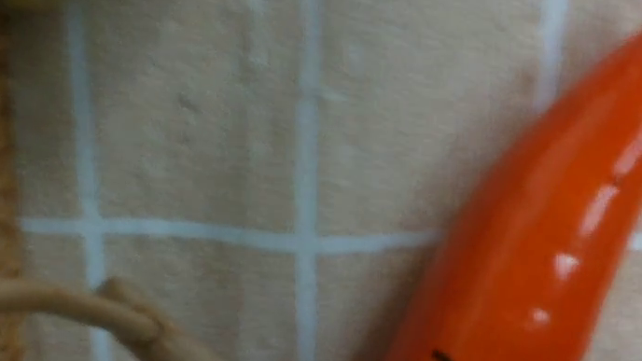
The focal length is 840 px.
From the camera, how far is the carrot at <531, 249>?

Measured from the camera, the carrot at <531, 249> is 119 millimetres away.

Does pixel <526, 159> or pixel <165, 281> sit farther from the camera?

Comparing pixel <165, 281> and pixel <526, 159>, the more distant object is pixel <165, 281>.

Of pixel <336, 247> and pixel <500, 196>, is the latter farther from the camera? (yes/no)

no

